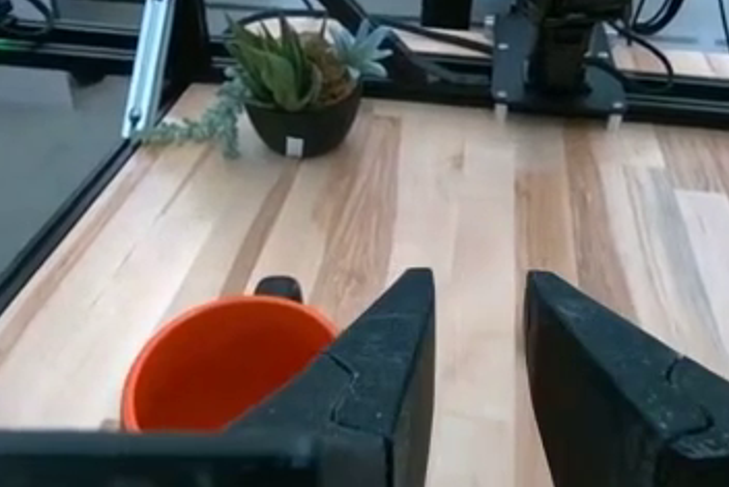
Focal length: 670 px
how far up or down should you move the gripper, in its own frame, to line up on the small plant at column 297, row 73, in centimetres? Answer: Move the gripper 4.3 centimetres down.
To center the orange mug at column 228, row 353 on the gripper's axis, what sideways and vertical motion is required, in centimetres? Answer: It's 9.2 centimetres to the left and 11.5 centimetres down.
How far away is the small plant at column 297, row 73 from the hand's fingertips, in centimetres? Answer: It's 42.5 centimetres.
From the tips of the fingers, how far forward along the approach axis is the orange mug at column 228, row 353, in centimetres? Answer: Roughly 15.2 centimetres.
